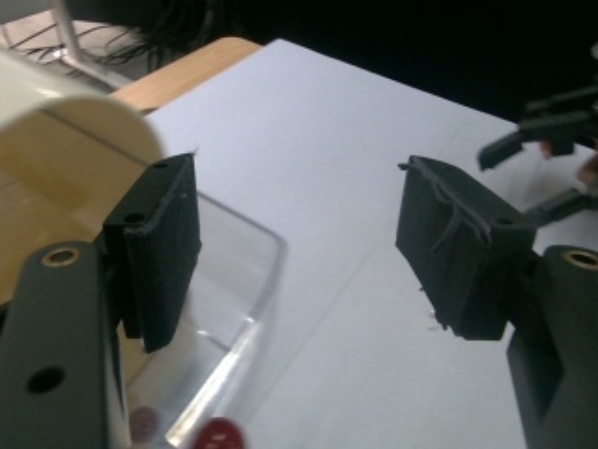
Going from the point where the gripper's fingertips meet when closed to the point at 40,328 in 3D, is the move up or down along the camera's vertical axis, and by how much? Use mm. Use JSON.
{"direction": "down", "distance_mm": 20}

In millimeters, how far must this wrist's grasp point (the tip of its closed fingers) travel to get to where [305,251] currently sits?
237

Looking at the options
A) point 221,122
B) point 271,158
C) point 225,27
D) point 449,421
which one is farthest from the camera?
point 225,27

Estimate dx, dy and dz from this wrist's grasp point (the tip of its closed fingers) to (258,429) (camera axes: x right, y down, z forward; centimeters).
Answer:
(-2.2, 13.0, 13.8)

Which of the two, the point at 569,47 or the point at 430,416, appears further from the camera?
the point at 569,47

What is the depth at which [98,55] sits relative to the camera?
190.1 centimetres

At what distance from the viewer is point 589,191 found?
0.318 metres

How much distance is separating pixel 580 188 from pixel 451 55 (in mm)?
410

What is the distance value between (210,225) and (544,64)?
650mm

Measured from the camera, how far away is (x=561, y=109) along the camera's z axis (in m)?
0.355

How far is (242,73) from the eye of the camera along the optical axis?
1.769 feet

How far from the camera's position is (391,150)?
0.452 meters

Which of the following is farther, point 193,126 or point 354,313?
point 193,126

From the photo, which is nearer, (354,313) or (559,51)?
(354,313)

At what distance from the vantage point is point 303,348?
28.4cm

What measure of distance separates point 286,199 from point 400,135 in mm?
174

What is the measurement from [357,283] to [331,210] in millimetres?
82

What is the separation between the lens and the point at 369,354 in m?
0.286

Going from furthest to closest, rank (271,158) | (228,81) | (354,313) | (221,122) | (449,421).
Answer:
(228,81) → (221,122) → (271,158) → (354,313) → (449,421)

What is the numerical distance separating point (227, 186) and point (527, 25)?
0.599 metres

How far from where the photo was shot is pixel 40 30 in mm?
1976

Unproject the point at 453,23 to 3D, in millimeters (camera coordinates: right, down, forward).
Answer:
(268, -351, 722)

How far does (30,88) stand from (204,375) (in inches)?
8.26

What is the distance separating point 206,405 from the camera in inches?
9.94

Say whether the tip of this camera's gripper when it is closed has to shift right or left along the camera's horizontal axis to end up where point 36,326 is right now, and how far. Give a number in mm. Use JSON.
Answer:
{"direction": "left", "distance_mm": 36}

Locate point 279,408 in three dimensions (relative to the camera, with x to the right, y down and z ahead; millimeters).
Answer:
(-13, 116, 255)

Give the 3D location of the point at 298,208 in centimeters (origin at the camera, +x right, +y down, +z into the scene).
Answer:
(-0.1, -1.5, 37.6)
